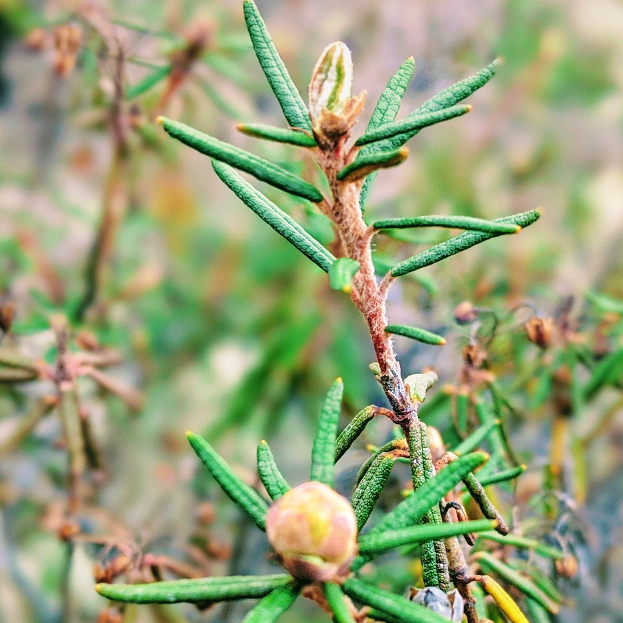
From the camera, how far is the narrow green leaf located at column 196, row 590? Measure in cm.
Answer: roughly 11.9 cm
From the camera, how far is point column 324, row 103? Measure in cm.
Answer: roughly 12.3 cm
From the camera, how far is point column 325, row 565? Measure in cm.
Answer: roughly 11.8 cm
From the camera, how far is point column 307, row 555? Measure in cm.
Answer: roughly 11.6 cm
how far apart point column 324, row 103 and the narrow green leaf located at column 196, row 590
Measure in cm.
Answer: roughly 5.7 cm
